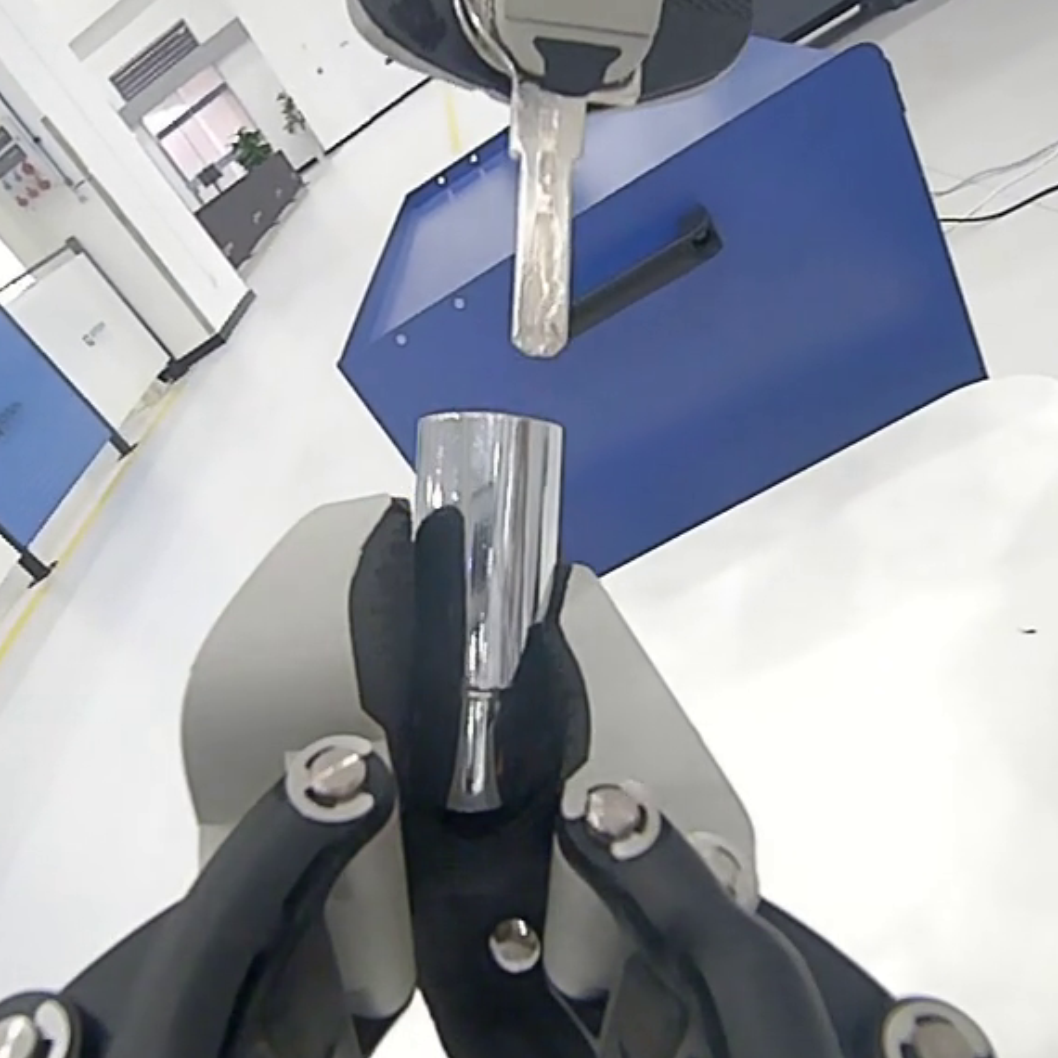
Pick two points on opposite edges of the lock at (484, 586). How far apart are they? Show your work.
Real size ≈ 4.9 cm
Opposite edges: (477, 810), (491, 412)
Apparent size = √((491 − 477)² + (810 − 412)²) = 398 px
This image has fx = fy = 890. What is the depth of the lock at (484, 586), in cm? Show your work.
Depth = focal length × real size / apparent size = 890 × 4.9 / 398 = 11.0 cm
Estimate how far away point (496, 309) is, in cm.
61.9
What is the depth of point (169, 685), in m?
2.463
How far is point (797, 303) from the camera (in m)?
0.606
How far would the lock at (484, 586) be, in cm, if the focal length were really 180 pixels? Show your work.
Depth = focal length × real size / apparent size = 180 × 4.9 / 398 = 2.2 cm
